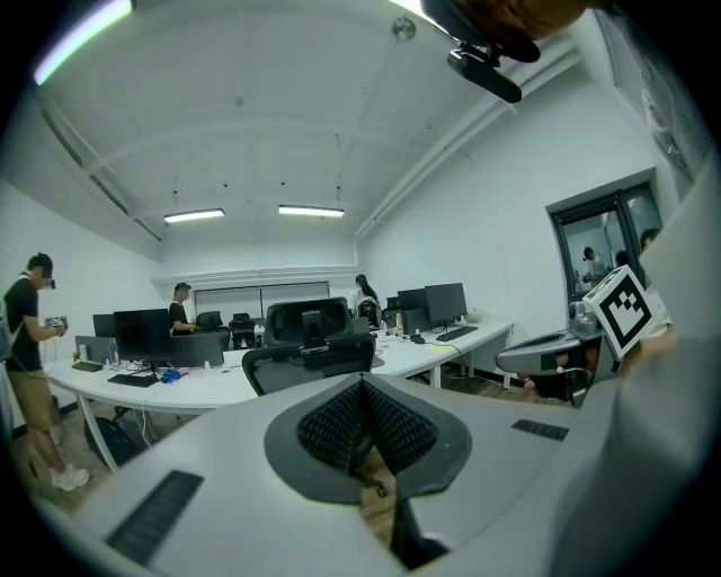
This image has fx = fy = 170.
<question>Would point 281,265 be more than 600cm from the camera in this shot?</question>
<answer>no</answer>
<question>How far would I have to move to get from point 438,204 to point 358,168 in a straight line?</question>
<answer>Point 438,204 and point 358,168 are 154cm apart.</answer>
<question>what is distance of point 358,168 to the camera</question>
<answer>The distance from the camera to point 358,168 comes out to 265cm.</answer>
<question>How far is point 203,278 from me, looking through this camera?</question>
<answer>From where the picture was taken, point 203,278 is about 300cm away.</answer>
